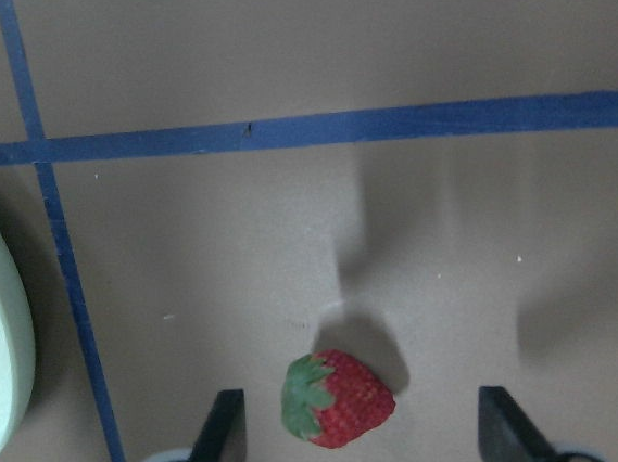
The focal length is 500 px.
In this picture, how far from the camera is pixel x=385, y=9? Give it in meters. About 0.148 meters from the camera.
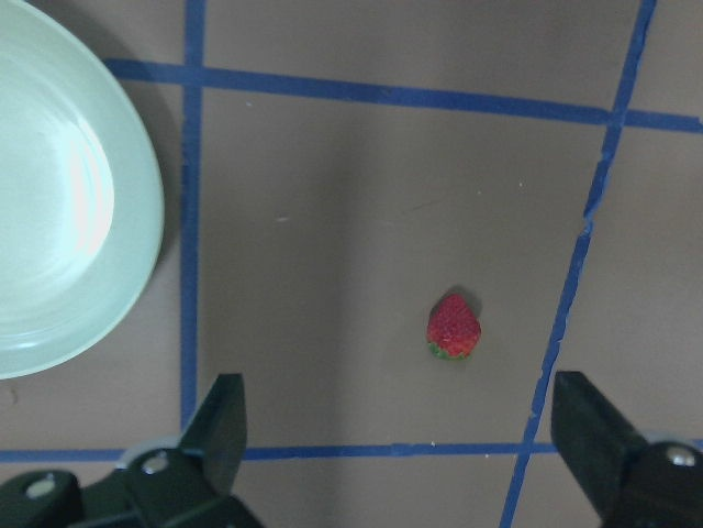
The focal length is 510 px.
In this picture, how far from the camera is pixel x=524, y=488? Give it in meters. About 0.393 meters from the camera.
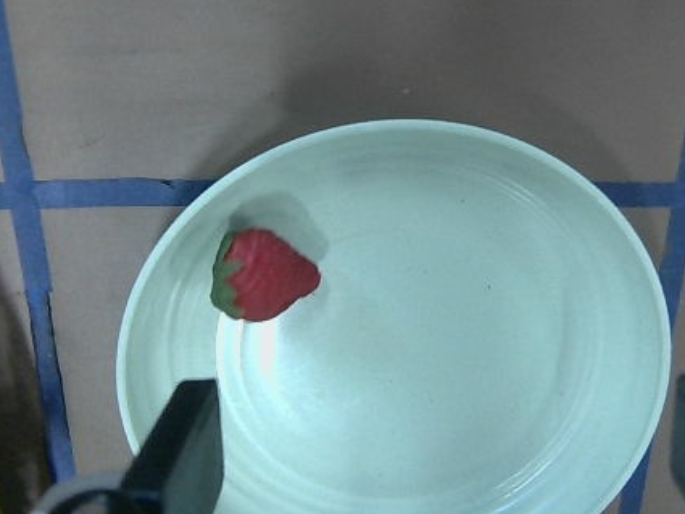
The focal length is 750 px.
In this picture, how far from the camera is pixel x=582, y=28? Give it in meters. About 0.244 meters from the camera.
